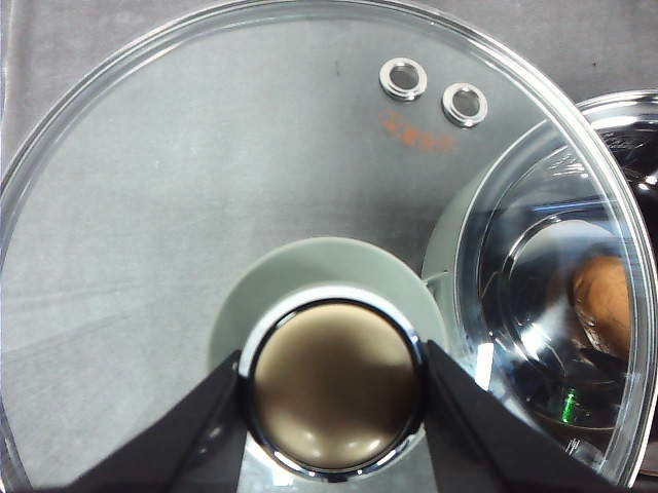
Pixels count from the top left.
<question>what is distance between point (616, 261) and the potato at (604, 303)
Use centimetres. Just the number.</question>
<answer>3</answer>
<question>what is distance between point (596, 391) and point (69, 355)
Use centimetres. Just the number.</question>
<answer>43</answer>
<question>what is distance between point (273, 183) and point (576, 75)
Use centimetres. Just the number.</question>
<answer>30</answer>
